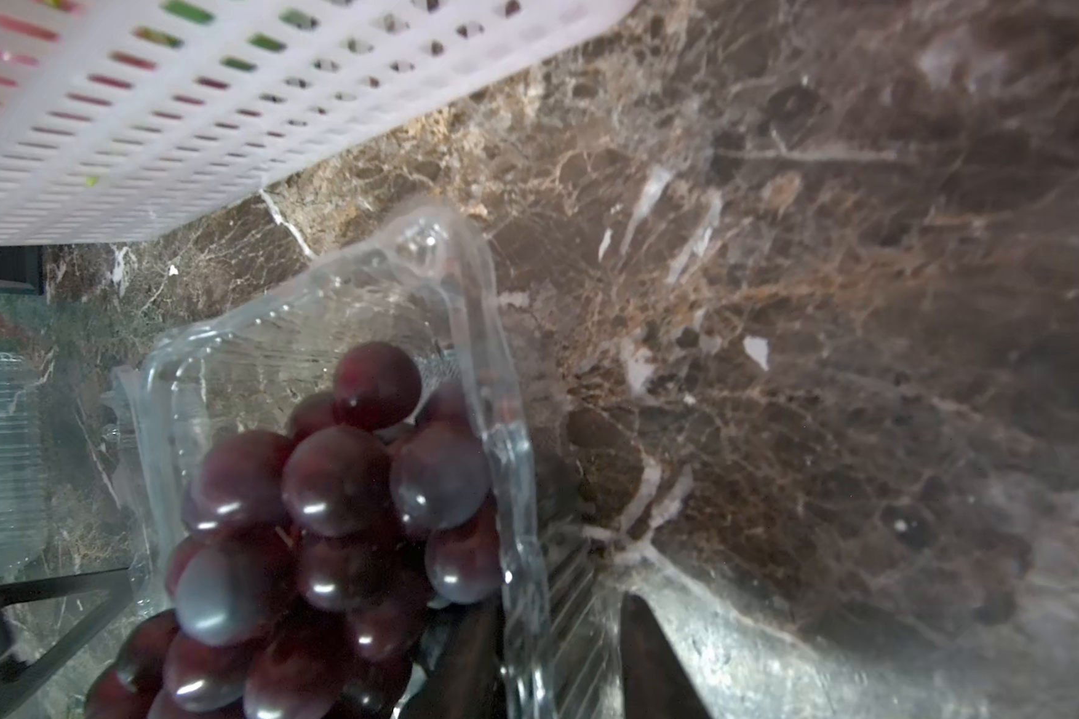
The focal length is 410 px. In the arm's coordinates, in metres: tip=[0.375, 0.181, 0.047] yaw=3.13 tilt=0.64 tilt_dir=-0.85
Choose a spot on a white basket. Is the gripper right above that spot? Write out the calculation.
White basket: pixel (138, 111)
Going straight down, the gripper lands at: (605, 558)
Error right in the picture ≈ -0.095 m
Error up in the picture ≈ 0.111 m
Picture right, in the arm's axes = (cos(yaw), sin(yaw)) = (cos(3.13), sin(3.13)) = (-1.000, 0.012)
Picture up, in the arm's axes = (-sin(yaw), cos(yaw)) = (-0.012, -1.000)
Move = error right × picture right + error up × picture up = -0.095 × (-1.000, 0.012) + 0.111 × (-0.012, -1.000) = (0.094, -0.112) m
Target = tip + move = (0.375, 0.181) + (0.094, -0.112) = (0.469, 0.069) m
Distance to move = √(0.094² + (-0.112)²) = 0.146 m
Lined up (within 0.02 m)? 0.146 ≥ 0.02, so no
